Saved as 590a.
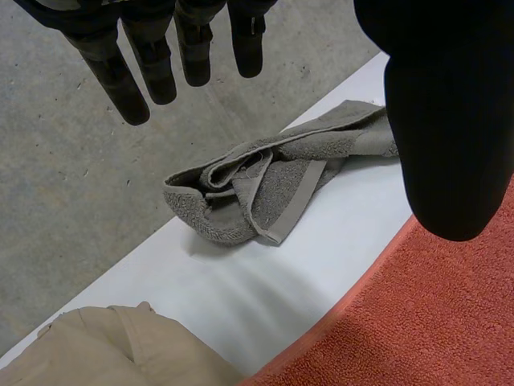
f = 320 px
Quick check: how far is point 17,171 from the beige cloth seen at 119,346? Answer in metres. 0.359 m
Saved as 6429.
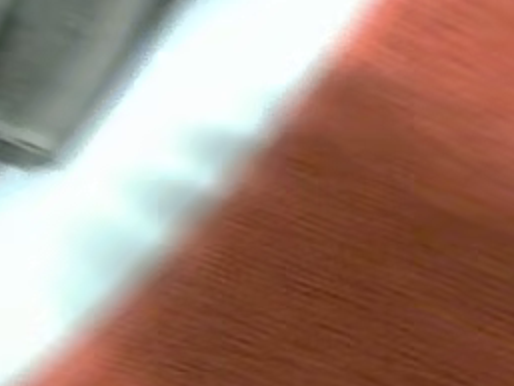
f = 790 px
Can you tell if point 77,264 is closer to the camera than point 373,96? no
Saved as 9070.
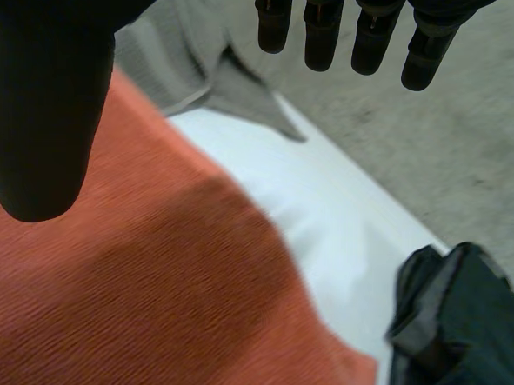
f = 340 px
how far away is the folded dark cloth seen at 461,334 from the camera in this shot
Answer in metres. 0.254 m
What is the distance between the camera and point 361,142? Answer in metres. 0.597 m
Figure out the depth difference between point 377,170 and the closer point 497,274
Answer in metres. 0.269 m
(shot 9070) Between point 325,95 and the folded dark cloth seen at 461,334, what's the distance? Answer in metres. 0.455 m
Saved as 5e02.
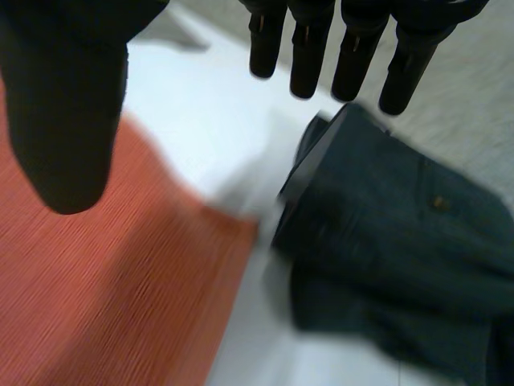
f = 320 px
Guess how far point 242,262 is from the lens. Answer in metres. 0.225 m
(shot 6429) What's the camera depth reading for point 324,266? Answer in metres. 0.182 m
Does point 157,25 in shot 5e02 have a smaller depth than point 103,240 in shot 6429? no
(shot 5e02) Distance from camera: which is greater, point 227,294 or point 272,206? point 272,206
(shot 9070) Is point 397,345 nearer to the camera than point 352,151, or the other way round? point 397,345
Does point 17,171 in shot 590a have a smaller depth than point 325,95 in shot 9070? yes
